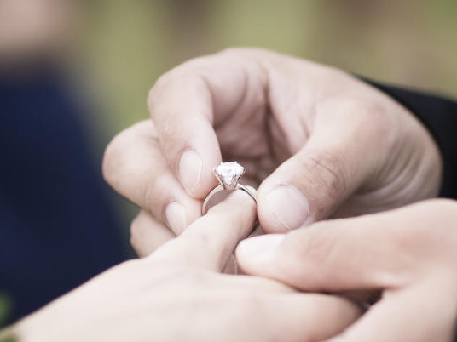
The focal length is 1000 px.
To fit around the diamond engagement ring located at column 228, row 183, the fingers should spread 2.1 centimeters.
